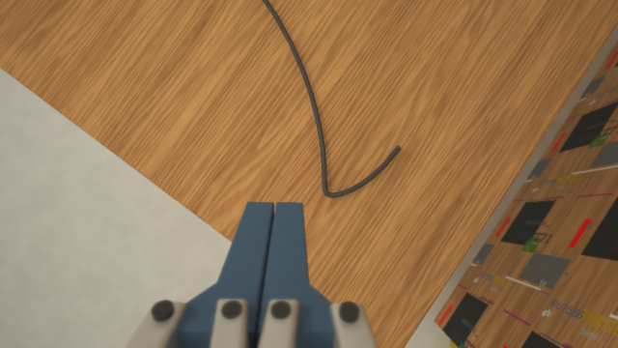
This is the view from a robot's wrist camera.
- Taking 60 cm as the threshold, is the surface at (174, 153) beyond it from the camera?
(A) Yes
(B) No
- (B)
- What is the distance between the camera and the surface at (462, 94)?
(A) 31.1 cm
(B) 44.6 cm
- (A)
- If you measured straight from the surface at (300, 2) to the surface at (462, 94) with a ruler, what would you get?
(A) 18.4 cm
(B) 9.7 cm
- (A)
- Let me know the depth of the surface at (605, 150).
(A) 46.0 cm
(B) 72.1 cm
- (B)
- How far back from the lens is the surface at (220, 14)?
(A) 71.5 cm
(B) 34.0 cm
- (B)
